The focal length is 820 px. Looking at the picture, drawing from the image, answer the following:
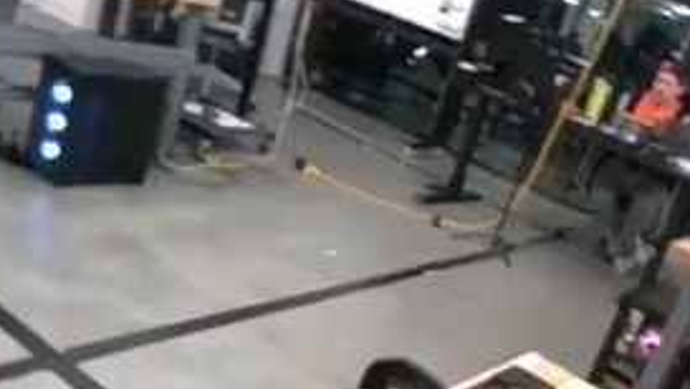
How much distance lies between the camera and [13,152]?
3.326 meters

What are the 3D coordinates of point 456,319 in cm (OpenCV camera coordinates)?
(43.6, 48.7, 312.3)

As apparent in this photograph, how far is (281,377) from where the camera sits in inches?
92.18

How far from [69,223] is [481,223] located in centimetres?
231.9

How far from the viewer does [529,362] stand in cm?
95.2

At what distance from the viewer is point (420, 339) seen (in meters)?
2.857

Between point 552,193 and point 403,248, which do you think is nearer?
point 403,248

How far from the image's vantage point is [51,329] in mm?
2232

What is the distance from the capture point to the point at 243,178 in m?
3.974

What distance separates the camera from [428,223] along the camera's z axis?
4.195 m

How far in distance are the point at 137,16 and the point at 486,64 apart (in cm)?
165.0

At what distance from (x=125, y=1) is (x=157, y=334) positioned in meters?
1.808

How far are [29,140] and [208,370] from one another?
1.462 m

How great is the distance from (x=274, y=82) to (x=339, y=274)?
104.01 inches

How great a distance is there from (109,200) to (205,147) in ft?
3.074

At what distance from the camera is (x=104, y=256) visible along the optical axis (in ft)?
9.083

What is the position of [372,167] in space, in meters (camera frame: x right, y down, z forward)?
(0.179, -0.147, 4.925)

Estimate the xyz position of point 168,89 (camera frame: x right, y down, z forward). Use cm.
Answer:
(-71.0, -41.7, 349.8)

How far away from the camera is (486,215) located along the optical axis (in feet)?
15.185
